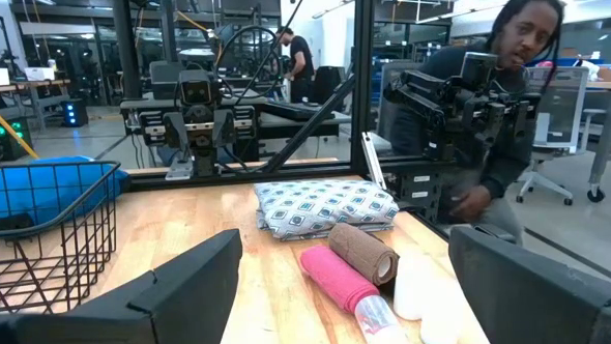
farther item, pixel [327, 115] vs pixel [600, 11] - Pixel [600, 11]
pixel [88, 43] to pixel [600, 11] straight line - 6.5 m
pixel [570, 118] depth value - 2.2 m
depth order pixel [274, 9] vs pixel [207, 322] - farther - Pixel [274, 9]
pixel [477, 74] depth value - 0.7 m
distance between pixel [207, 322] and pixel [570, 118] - 2.8 m
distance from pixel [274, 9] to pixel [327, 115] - 4.6 m
